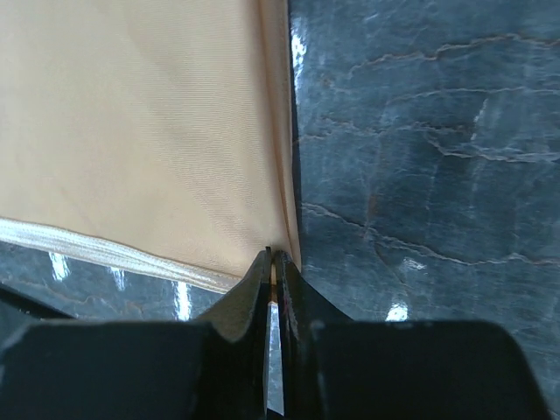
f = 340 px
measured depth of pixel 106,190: 17.9 centimeters
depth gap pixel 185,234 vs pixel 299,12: 6.0 centimeters
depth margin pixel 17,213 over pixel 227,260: 5.5 centimeters
